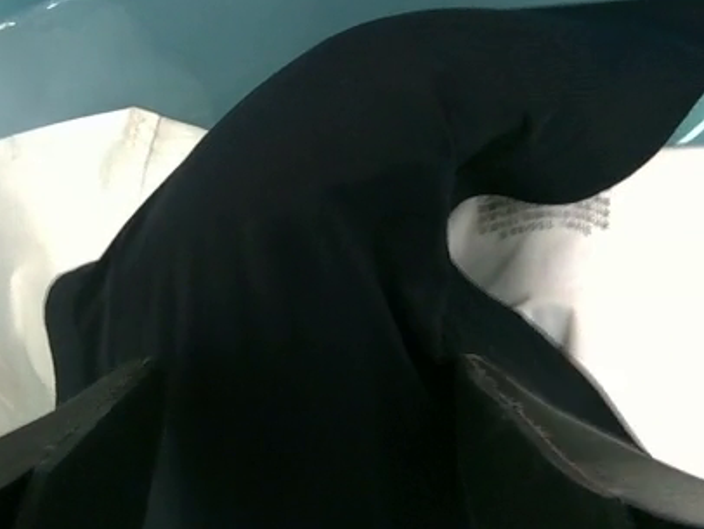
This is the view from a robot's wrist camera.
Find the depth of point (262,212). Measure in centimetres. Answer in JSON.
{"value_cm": 13.9}
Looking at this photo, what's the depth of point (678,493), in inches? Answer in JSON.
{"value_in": 3.0}
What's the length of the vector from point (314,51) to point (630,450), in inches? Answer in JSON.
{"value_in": 4.2}
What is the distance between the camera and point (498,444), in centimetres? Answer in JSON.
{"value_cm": 10.9}
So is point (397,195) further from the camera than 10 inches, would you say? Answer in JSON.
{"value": false}
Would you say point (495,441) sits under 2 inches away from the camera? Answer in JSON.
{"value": false}
